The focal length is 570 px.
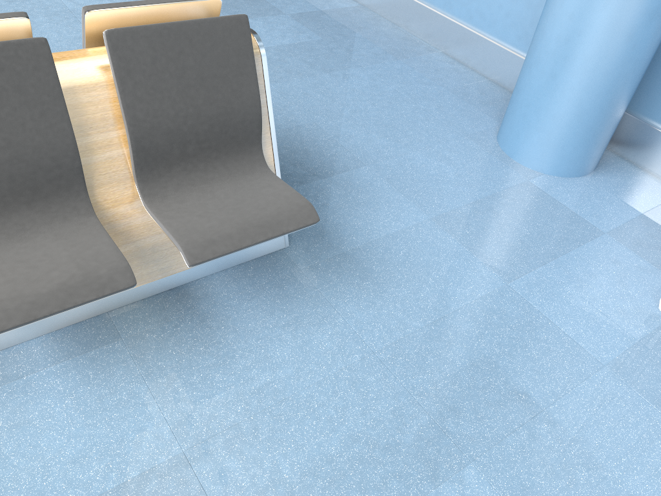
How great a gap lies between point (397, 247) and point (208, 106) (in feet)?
3.38

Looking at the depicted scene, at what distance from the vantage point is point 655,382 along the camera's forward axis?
2.14 m

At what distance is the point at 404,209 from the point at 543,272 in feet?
2.27

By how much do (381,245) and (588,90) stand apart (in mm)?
1335

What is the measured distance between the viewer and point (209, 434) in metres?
1.75

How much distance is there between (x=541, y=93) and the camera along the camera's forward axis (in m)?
2.96

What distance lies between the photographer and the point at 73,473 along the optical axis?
1613 millimetres

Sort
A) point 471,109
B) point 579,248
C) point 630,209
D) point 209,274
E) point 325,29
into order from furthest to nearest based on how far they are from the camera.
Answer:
point 325,29
point 471,109
point 630,209
point 579,248
point 209,274

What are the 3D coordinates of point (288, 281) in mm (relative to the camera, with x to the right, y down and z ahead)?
(-169, 133, 2289)

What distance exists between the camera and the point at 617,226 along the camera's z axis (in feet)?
9.43

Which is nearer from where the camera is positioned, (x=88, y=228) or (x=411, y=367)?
(x=88, y=228)

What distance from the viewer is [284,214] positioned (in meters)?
1.95

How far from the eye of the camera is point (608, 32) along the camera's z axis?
8.69 feet

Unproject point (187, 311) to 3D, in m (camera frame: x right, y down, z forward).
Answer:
(-0.53, 0.23, 2.11)

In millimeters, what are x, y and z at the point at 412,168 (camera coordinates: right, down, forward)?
(432, -419, 3031)

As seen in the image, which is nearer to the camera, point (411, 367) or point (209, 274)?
point (411, 367)

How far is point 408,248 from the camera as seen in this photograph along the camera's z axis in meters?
2.54

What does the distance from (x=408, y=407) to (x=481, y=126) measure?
212cm

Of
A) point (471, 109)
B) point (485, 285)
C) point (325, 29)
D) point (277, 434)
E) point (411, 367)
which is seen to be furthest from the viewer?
point (325, 29)

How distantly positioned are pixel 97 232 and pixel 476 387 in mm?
1373

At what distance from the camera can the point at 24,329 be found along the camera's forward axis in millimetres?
1904

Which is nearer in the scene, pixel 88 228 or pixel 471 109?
pixel 88 228

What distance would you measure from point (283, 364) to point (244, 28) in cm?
117
